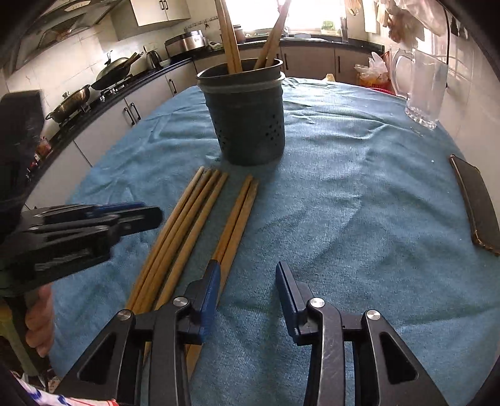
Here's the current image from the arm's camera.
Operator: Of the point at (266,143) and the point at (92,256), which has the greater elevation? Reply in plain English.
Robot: Of the point at (266,143) and the point at (92,256), the point at (92,256) is higher.
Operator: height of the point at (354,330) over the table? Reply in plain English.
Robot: Relative to the table, the height of the point at (354,330) is 0.047 m.
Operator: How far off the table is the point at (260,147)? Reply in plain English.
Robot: The point at (260,147) is 0.022 m above the table.
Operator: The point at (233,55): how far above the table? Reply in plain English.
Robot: Measured up from the table, the point at (233,55) is at 0.109 m.
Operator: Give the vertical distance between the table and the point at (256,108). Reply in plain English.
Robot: Relative to the table, the height of the point at (256,108) is 0.065 m.
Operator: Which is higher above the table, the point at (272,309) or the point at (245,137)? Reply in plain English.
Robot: The one that's higher is the point at (245,137).
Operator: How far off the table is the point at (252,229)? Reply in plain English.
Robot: Relative to the table, the height of the point at (252,229) is 0.000 m.
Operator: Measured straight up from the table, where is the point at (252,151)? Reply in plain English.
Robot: Relative to the table, the height of the point at (252,151) is 0.019 m.
